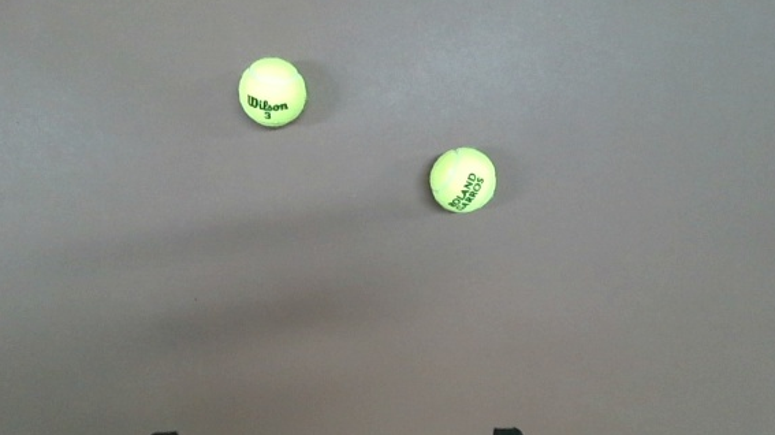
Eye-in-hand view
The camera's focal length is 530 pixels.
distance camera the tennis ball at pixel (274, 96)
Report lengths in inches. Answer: About 20.5 inches.
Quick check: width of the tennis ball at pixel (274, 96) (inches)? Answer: About 2.6 inches.
